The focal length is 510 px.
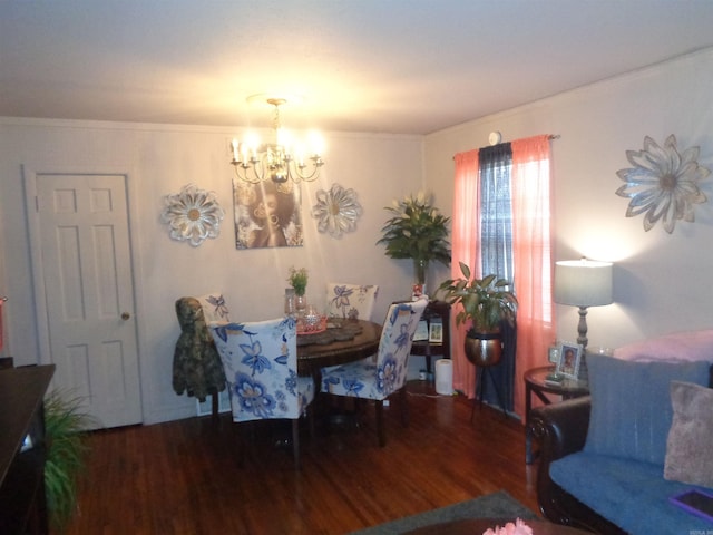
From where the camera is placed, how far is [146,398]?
13.4 feet

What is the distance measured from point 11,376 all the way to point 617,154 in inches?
133

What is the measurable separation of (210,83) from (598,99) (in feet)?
7.78

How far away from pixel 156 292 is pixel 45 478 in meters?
2.10

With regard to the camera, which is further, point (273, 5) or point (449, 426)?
point (449, 426)

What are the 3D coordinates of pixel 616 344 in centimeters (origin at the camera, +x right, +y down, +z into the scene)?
(164, 49, 319)

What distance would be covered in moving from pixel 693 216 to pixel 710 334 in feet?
2.08

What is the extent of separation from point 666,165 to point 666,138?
148 mm

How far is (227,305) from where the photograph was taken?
14.1 ft

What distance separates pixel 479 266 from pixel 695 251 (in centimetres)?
172

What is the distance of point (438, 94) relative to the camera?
3.30 meters

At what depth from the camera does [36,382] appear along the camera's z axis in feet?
6.53

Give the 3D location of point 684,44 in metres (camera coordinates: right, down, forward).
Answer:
(1.61, -1.10, 2.49)

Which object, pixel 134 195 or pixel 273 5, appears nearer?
pixel 273 5

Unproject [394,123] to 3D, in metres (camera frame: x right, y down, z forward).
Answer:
(0.32, -1.21, 4.27)

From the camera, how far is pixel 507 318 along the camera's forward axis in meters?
3.83

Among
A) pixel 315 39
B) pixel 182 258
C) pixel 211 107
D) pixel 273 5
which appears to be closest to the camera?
pixel 273 5

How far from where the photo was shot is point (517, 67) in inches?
109

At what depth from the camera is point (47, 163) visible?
3701 mm

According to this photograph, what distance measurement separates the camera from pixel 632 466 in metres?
2.24

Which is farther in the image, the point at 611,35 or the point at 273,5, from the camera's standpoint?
the point at 611,35

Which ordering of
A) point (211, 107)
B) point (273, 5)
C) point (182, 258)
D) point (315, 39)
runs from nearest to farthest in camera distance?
1. point (273, 5)
2. point (315, 39)
3. point (211, 107)
4. point (182, 258)

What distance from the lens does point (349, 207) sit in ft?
15.5
